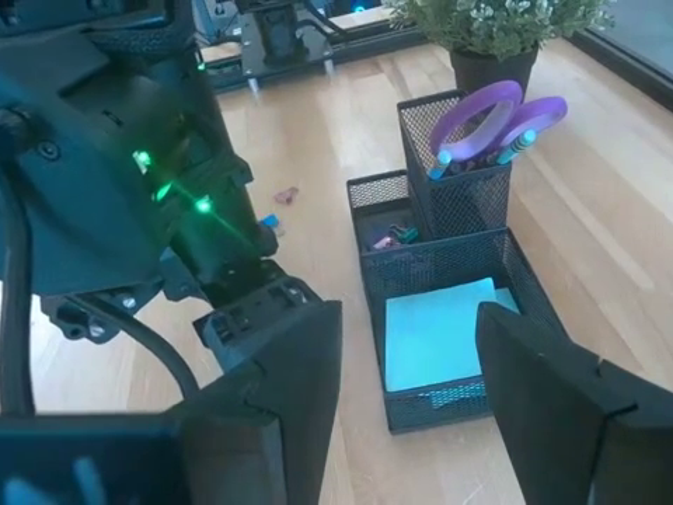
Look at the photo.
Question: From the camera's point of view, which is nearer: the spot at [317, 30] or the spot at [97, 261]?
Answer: spot at [97, 261]

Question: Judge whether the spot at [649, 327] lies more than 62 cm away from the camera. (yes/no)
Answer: no

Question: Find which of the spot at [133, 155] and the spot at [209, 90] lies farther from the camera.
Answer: spot at [209, 90]

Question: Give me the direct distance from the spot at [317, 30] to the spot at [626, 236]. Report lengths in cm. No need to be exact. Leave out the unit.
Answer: 53

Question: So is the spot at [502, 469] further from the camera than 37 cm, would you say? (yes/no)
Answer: no

